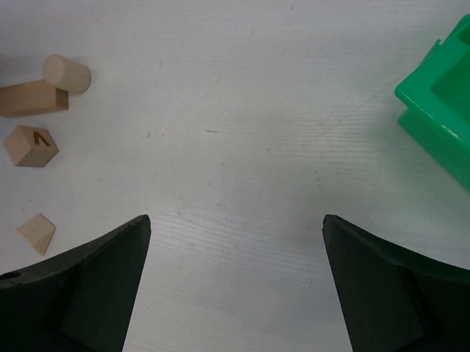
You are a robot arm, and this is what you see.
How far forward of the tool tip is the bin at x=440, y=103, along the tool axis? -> 2.4 cm
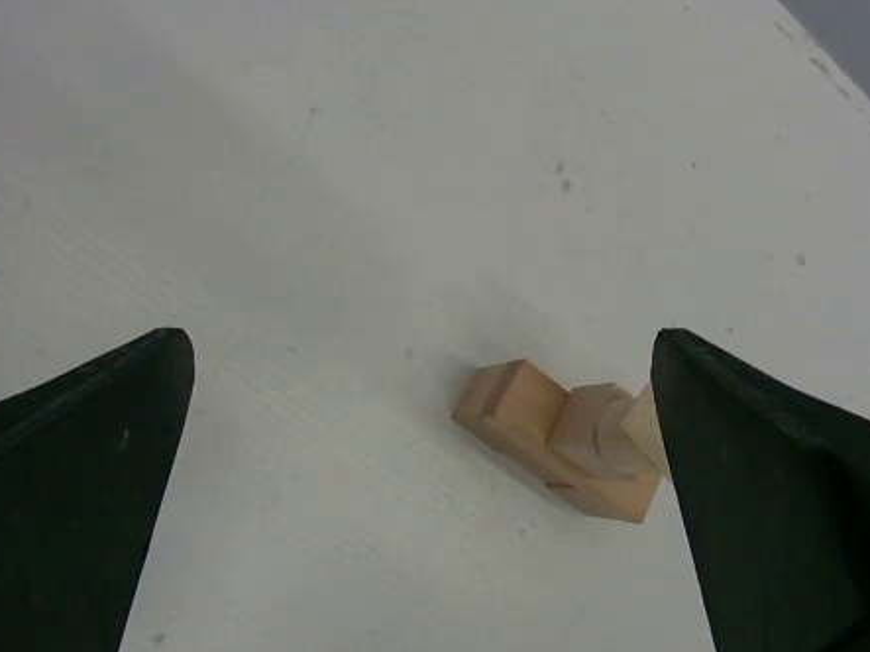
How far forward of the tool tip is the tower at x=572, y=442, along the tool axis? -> 7.6 cm
